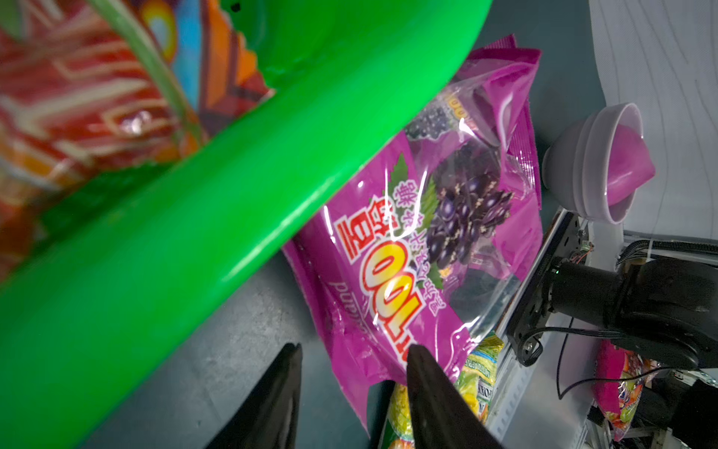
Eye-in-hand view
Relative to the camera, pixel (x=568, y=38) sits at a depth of 28.7 cm.
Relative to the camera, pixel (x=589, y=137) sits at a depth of 23.7 cm.
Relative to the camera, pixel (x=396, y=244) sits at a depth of 10.3 cm.
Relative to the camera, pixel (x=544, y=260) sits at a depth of 31.9 cm.
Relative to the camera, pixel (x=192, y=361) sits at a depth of 12.1 cm.
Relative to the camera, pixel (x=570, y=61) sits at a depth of 29.8 cm.
